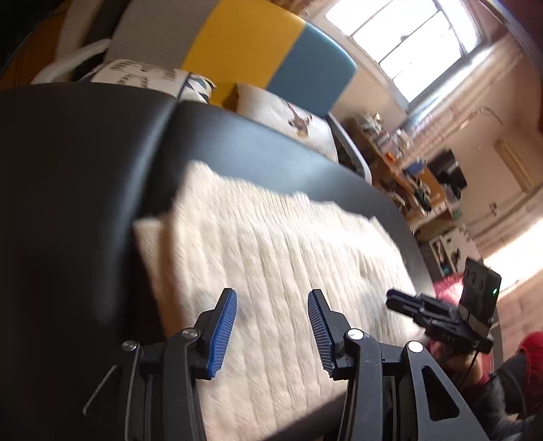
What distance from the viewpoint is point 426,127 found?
3.852 ft

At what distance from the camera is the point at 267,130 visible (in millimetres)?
417

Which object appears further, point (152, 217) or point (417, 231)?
point (417, 231)

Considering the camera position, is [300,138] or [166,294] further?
[300,138]

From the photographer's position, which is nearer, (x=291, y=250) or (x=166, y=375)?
(x=166, y=375)

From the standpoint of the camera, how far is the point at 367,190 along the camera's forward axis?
602 mm

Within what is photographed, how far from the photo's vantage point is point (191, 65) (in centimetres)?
58.4

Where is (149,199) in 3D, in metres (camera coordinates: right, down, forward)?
(-0.133, -0.041, 0.199)

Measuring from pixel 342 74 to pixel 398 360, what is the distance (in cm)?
118.6

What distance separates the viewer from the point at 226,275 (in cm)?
16.7

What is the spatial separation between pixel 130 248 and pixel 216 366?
151mm

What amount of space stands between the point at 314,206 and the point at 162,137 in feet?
0.828

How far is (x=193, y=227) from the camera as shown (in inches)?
6.82

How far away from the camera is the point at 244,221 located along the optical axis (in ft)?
0.677

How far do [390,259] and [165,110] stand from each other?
484mm

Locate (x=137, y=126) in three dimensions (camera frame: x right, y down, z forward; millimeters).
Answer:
(-197, -163, 230)

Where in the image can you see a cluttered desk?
[407,176]

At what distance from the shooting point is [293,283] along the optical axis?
0.639 feet
